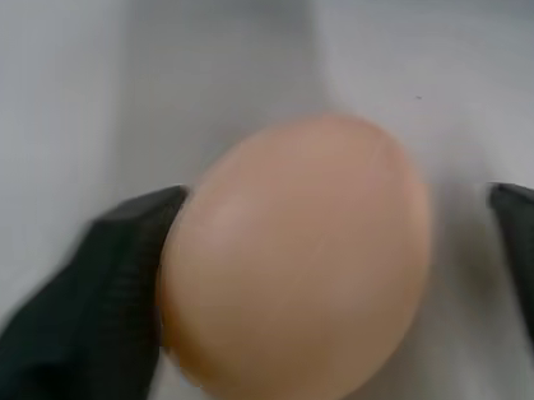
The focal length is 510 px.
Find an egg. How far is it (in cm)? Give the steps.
Pixel: (295, 257)
Endpoints: (211, 394), (386, 134)
Span in the image = √((386 - 211)² + (394 - 134)²) = 313 px
Real span ≈ 5.0 cm
Depth = focal length · real span / span in the image = 510 · 5.0 / 313 = 8.1 cm
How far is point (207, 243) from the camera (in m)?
0.079
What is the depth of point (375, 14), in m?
0.139
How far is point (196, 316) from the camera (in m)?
0.075
